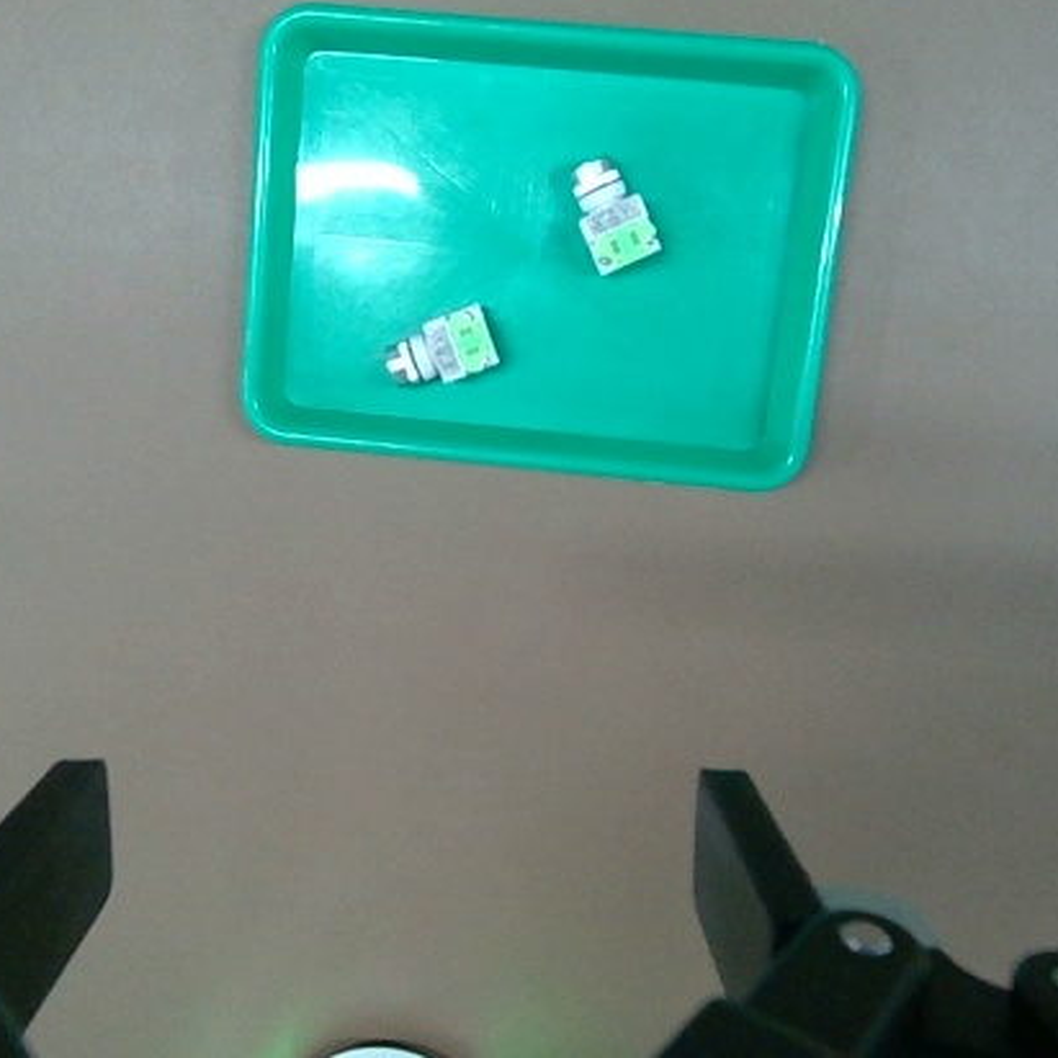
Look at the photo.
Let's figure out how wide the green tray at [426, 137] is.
About 13 in.
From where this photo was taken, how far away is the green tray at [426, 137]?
Estimated at 23 in.
